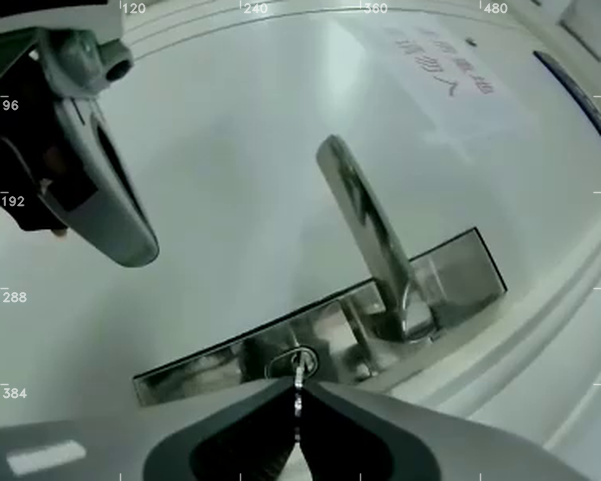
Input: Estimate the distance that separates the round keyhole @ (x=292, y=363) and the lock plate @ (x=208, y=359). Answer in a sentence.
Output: They're about 6.4 cm apart.
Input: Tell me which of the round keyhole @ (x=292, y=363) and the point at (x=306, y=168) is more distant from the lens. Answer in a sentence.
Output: The point at (x=306, y=168) is farther.
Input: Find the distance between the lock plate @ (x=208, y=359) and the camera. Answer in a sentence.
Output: It's roughly 16.0 cm from the lens.
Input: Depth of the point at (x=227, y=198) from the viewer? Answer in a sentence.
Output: The camera is 21.2 cm from the point at (x=227, y=198).
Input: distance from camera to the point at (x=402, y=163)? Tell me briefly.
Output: About 22.7 cm.
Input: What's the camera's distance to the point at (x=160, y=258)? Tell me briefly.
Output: 19.4 cm.
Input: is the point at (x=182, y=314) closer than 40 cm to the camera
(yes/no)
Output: yes
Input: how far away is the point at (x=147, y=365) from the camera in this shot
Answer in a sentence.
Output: The camera is 16.5 cm from the point at (x=147, y=365).
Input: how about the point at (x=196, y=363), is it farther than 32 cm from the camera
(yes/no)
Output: no
